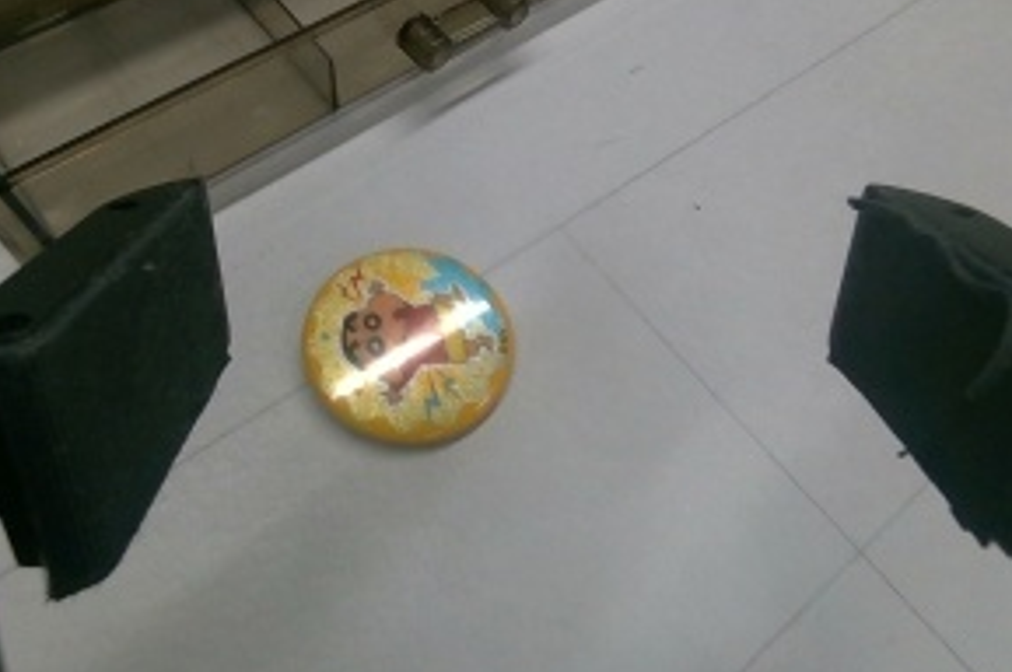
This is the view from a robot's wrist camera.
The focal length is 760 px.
**Sliding the camera sideways to get the smoked translucent plastic drawer box at (131,22) out of the shot quickest, which way should it move, right or left?
a: right b: left**
a

**If the picture stays fixed, which way must the frame move to put the smoked translucent plastic drawer box at (131,22) in the centre, right or left?
a: left b: right**
a

